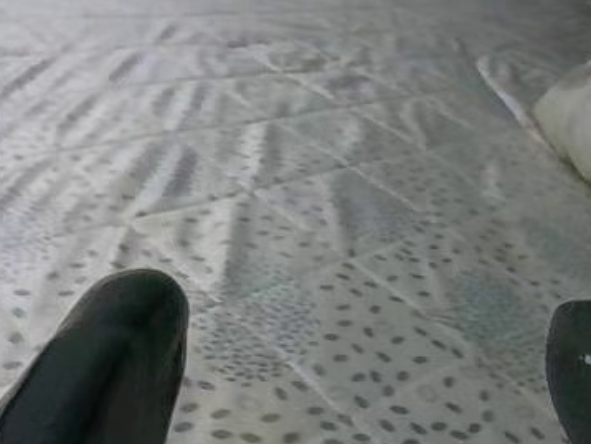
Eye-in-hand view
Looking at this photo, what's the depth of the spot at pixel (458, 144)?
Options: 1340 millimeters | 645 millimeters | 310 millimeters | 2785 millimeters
645 millimeters
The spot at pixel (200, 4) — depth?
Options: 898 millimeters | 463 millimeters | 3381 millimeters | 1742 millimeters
898 millimeters
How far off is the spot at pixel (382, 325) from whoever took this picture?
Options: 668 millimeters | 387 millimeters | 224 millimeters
387 millimeters
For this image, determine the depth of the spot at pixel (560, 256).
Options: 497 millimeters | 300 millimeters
497 millimeters
